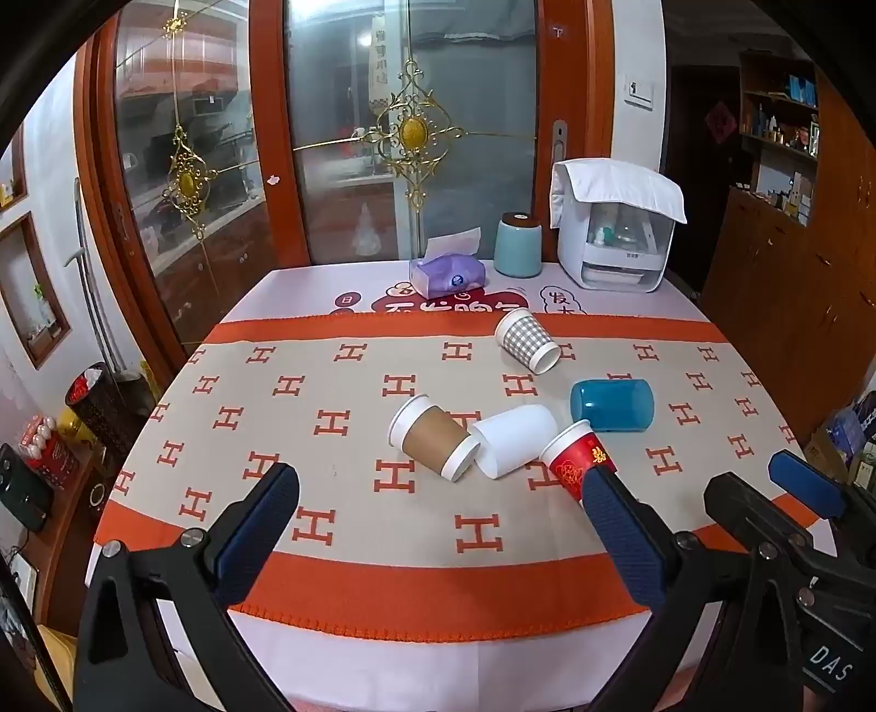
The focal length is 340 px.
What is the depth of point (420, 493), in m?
0.350
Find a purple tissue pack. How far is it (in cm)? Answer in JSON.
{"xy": [448, 276], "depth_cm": 65.2}
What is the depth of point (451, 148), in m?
0.675
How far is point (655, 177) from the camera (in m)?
0.531
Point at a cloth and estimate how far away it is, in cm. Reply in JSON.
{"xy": [623, 185], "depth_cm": 52.8}
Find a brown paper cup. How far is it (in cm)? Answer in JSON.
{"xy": [435, 438], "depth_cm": 33.8}
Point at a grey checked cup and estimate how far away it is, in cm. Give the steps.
Pixel: (526, 339)
Edge pixels: (504, 316), (549, 369)
Span in pixels = √((549 − 504)² + (369 − 316)²) = 70 px
Actual span ≈ 10.4 cm
Depth = focal length × actual span / span in pixels = 340 × 10.4 / 70 = 50.5 cm
